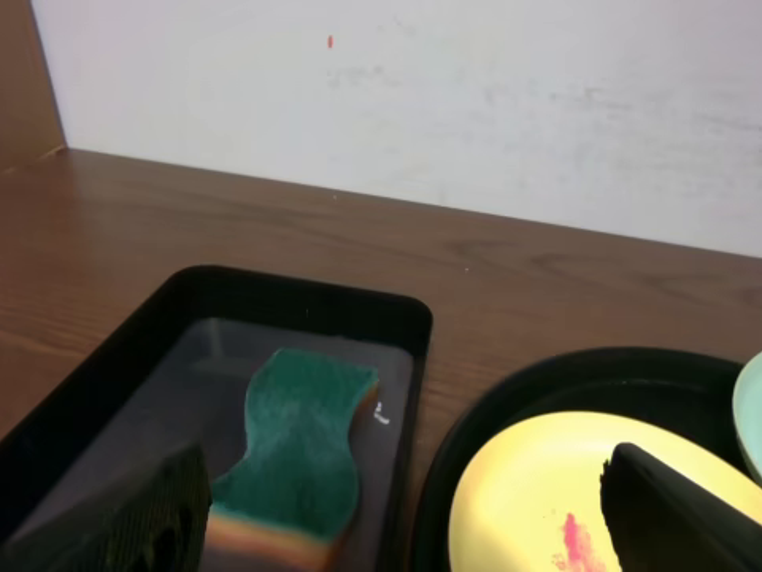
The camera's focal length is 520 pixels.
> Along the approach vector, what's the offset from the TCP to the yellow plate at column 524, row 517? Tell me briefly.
Approximately 117mm.
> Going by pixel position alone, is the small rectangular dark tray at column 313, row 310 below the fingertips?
No.
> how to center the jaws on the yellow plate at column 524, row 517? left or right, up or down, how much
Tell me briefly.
Just 62mm right and 153mm down.
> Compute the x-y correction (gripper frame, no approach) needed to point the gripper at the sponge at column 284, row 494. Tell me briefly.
Move the gripper 56mm left and 120mm down.
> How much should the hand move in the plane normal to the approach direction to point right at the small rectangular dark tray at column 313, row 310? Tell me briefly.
Move 69mm left and 112mm down.
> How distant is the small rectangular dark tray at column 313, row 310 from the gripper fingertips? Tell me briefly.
I'd put it at 295mm.
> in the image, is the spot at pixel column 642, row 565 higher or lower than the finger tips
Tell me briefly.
In the image, the spot at pixel column 642, row 565 appears lower than the finger tips.
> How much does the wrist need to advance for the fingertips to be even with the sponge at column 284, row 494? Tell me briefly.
Around 101mm forward.
